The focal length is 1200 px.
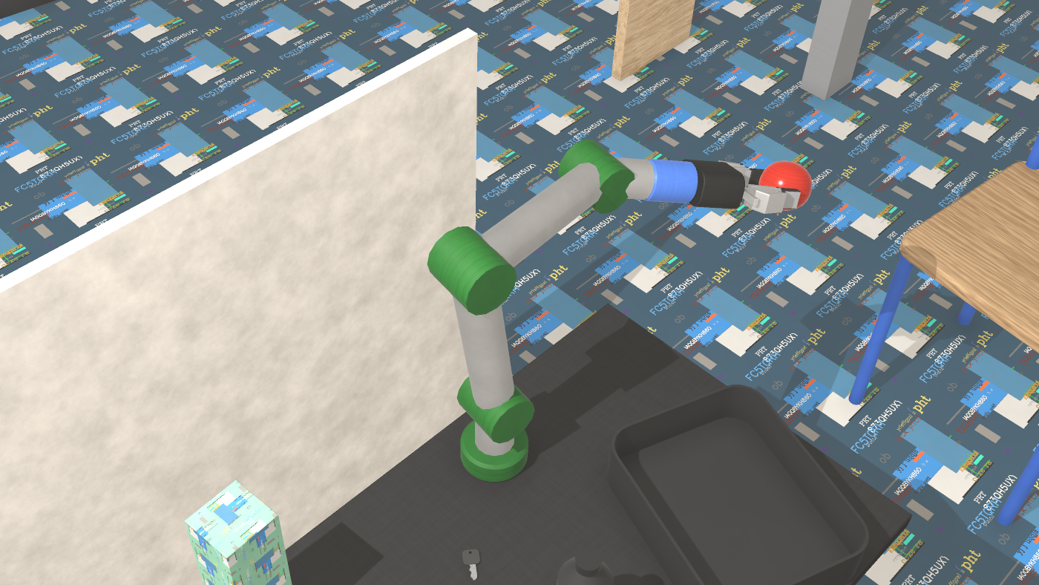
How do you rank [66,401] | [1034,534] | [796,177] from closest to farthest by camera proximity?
[66,401], [796,177], [1034,534]

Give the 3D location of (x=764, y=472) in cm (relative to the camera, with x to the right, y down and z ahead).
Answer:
(32.3, 23.8, 158.6)

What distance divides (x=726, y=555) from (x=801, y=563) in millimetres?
92

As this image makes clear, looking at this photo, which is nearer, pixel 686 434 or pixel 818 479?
pixel 818 479

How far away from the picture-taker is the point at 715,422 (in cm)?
164.1

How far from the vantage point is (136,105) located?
3.18m

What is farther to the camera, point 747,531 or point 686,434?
point 686,434

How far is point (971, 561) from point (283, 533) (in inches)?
50.95

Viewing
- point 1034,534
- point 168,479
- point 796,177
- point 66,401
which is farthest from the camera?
point 1034,534

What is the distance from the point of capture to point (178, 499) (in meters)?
1.77

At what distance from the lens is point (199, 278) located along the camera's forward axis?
5.086 feet

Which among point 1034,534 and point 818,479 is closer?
point 818,479

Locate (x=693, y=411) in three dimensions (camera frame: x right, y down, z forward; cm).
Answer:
(23.2, 15.9, 160.0)

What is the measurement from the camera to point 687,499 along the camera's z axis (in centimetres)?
155.3

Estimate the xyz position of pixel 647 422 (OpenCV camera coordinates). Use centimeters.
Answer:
(16.7, 17.0, 156.5)

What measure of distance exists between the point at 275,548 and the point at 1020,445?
1769 millimetres

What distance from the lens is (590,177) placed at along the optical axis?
1489 mm

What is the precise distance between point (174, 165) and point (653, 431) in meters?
1.84

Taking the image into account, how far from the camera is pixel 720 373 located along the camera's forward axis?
2.60 metres

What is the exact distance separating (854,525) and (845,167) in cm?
179.1

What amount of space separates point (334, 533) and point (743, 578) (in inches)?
20.05

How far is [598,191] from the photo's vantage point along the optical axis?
1.50 meters

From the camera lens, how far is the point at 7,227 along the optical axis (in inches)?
111.91
